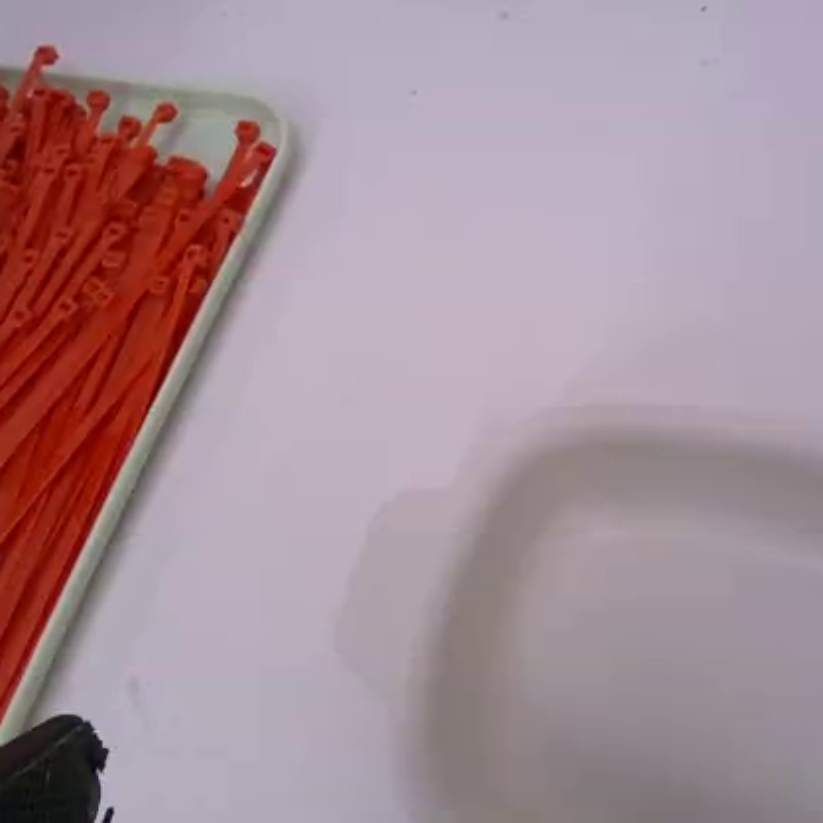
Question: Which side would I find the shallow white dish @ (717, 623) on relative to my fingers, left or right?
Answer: right

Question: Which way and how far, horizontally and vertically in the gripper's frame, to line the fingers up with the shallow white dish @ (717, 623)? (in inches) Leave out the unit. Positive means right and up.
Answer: 3.1, -2.9

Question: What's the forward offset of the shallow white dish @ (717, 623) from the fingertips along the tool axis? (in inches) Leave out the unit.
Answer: 5.0

